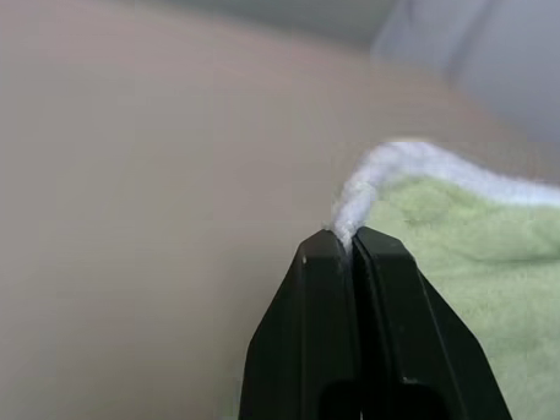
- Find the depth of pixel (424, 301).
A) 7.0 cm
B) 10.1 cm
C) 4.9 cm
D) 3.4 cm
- A
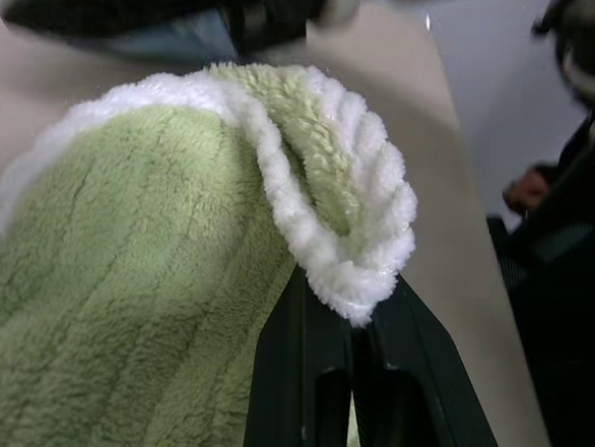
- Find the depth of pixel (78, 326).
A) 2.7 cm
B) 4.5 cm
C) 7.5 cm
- C
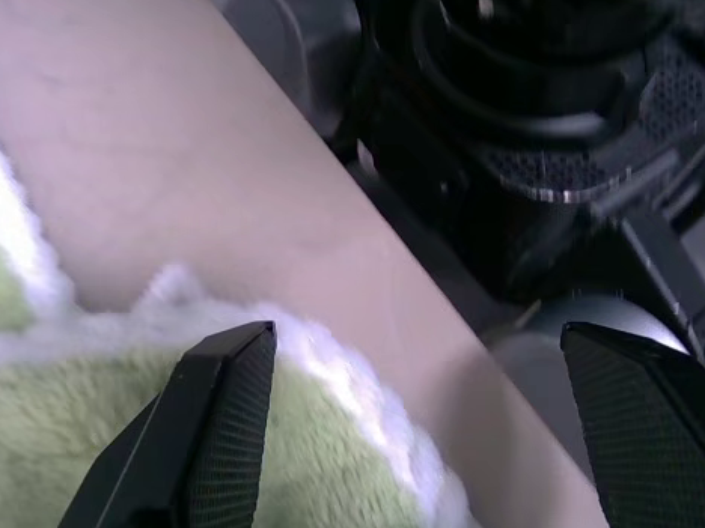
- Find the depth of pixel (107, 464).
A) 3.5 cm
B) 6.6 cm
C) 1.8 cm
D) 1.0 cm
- B
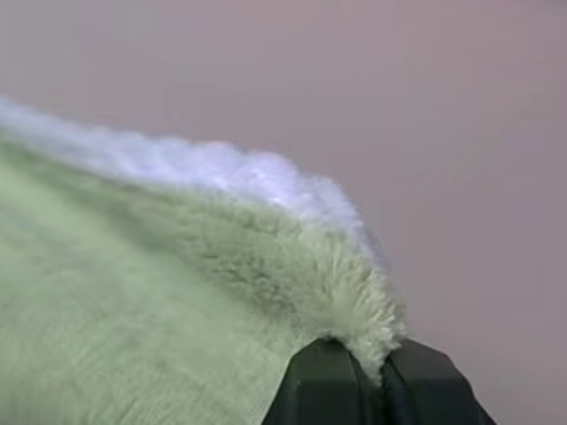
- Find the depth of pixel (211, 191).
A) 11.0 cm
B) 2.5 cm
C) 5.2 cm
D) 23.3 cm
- A
